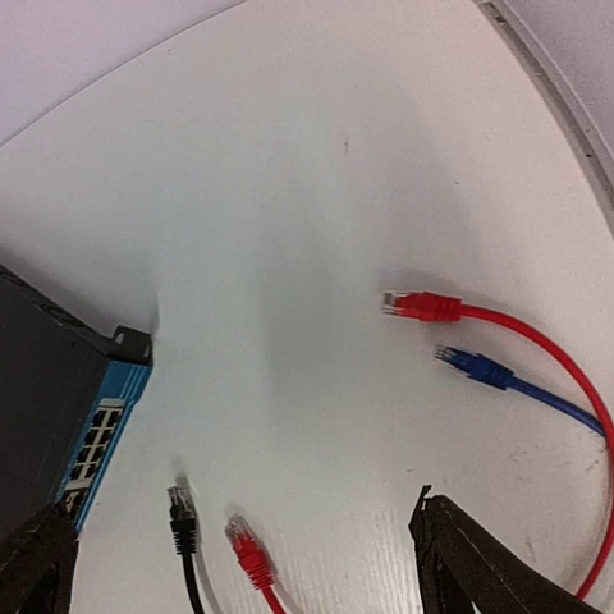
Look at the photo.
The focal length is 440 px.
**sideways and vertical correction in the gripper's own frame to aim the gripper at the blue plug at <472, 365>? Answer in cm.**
Right by 11.6 cm, down by 2.6 cm

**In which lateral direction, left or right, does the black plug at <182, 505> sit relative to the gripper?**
Left

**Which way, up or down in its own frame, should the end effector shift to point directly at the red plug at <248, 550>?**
Down

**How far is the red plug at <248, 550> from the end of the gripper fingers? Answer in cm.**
About 15.8 cm

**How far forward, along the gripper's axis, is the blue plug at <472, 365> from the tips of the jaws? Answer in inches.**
About 4.1 in

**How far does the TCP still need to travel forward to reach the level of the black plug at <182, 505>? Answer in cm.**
About 11.0 cm

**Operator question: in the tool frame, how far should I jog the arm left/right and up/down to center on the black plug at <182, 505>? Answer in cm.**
Left by 3.7 cm, down by 13.2 cm

